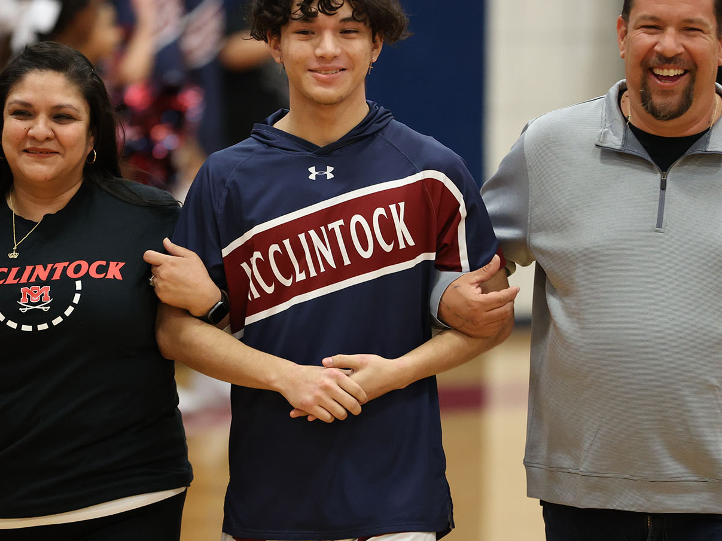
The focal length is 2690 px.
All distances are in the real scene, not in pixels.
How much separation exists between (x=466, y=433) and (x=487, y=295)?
7911 millimetres

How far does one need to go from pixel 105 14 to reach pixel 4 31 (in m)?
0.57

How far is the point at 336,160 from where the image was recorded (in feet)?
16.6

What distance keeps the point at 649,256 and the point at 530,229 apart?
0.35 metres

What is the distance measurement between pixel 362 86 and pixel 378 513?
2.69 feet

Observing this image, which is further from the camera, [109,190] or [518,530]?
[518,530]

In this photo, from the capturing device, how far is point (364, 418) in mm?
4983

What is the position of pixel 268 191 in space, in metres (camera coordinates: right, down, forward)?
(-0.17, -0.15, 5.03)

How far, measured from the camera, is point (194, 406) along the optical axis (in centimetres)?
1385

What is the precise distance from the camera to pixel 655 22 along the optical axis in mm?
4962

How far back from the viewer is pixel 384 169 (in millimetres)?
5062

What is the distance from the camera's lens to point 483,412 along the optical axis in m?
13.6

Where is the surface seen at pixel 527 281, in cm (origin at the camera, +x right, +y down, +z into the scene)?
(107, 7, 1736)

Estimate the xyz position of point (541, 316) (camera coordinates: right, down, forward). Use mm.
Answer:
(354, 90, 5288)

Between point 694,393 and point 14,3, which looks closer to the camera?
point 694,393

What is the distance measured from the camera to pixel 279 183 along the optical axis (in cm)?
504

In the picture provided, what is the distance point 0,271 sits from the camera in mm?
4979

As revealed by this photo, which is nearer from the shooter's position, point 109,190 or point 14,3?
point 109,190

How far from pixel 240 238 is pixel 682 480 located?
93cm

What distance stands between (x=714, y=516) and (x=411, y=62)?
11775 mm

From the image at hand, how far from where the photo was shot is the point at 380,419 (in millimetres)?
4995
